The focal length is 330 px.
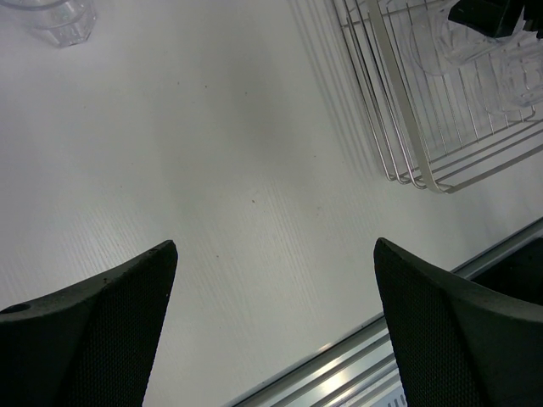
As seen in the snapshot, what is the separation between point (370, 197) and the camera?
1.423ft

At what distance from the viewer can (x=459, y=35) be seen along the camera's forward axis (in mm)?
419

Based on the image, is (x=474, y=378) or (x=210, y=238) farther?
(x=210, y=238)

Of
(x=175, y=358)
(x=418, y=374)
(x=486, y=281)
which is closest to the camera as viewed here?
(x=418, y=374)

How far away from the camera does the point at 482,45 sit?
379 millimetres

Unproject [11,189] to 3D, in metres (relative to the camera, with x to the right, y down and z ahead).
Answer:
(-0.250, -0.015, 0.311)

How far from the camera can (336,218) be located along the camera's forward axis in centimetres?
42.0

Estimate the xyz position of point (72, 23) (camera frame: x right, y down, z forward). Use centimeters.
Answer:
(-17.9, -16.0, 28.9)

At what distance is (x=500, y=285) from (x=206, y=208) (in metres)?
0.446

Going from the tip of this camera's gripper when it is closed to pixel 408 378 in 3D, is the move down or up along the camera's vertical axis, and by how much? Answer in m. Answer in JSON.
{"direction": "down", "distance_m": 0.039}

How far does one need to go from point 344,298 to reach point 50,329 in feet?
1.297

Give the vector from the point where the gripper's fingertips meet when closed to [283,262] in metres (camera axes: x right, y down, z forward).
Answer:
(0.011, 0.050, 0.250)

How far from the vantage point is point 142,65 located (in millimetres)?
343

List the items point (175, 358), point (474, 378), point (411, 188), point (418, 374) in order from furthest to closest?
point (411, 188) → point (175, 358) → point (418, 374) → point (474, 378)

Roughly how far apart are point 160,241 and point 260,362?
0.610 ft

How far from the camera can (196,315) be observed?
0.369 meters

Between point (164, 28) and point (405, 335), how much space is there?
0.368 meters

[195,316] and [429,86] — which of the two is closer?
[195,316]

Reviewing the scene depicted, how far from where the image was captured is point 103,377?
0.087 metres

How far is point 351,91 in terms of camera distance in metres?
0.419

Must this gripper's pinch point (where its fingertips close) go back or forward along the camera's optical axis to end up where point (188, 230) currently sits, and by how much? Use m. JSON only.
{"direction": "forward", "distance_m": 0.214}

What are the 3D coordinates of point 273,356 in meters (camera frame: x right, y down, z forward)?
(-0.003, 0.183, 0.400)

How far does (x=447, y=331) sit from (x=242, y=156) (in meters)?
0.318

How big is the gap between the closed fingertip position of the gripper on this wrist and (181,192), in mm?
235

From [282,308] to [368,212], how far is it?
0.164 metres

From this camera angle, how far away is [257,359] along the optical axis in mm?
393

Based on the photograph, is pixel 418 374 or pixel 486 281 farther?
pixel 486 281
